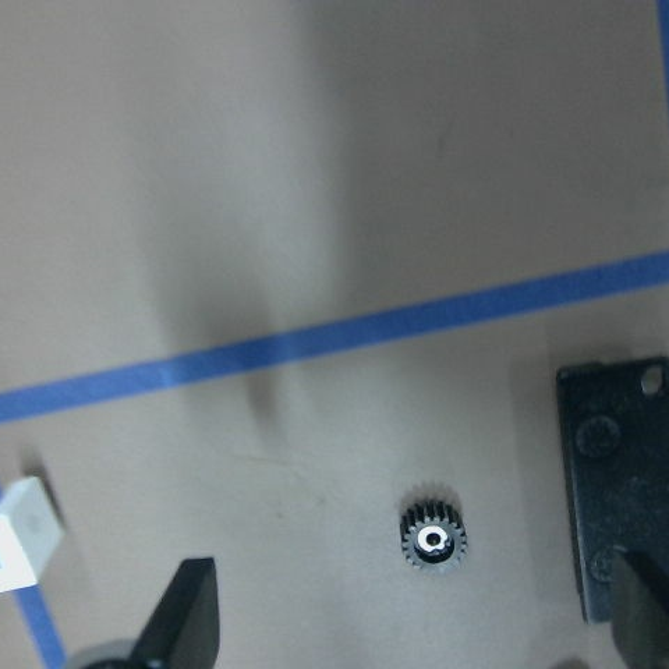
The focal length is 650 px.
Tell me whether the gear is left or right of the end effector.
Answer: right
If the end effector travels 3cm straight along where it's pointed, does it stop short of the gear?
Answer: Yes
